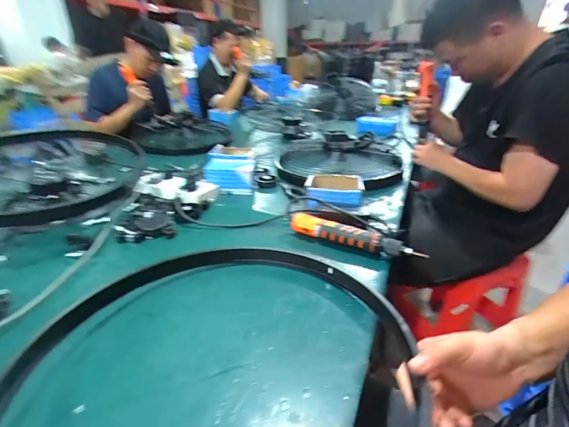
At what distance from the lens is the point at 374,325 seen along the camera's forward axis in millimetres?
424

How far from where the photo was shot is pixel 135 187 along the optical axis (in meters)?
0.80

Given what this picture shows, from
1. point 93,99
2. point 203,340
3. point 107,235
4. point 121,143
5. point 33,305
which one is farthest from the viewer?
point 93,99

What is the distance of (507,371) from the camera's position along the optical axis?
1.017ft

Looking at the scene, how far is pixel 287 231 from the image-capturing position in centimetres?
65.6

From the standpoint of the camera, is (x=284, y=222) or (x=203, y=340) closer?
(x=203, y=340)

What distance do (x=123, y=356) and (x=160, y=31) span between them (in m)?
1.40

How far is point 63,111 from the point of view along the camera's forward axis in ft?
7.52

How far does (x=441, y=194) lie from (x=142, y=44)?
148.0 centimetres

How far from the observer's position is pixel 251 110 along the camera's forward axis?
193.9cm

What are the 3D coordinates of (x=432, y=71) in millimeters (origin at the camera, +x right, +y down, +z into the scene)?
(420, -404, 837)

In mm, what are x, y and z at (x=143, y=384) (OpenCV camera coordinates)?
(-173, 210, 363)

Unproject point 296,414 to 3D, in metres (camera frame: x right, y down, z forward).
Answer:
(0.014, 0.224, 0.329)

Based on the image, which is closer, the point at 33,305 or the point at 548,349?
the point at 548,349

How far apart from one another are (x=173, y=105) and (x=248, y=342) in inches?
103.64

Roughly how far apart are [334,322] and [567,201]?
0.76m

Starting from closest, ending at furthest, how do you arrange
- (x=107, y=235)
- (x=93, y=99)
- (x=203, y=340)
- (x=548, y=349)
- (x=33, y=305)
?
(x=548, y=349), (x=203, y=340), (x=33, y=305), (x=107, y=235), (x=93, y=99)

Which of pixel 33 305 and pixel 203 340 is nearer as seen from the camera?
pixel 203 340

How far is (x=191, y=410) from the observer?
0.33m

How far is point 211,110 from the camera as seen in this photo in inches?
67.51

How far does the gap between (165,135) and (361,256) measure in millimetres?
1083

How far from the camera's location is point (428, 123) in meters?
0.95

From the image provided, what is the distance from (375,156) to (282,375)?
2.550ft
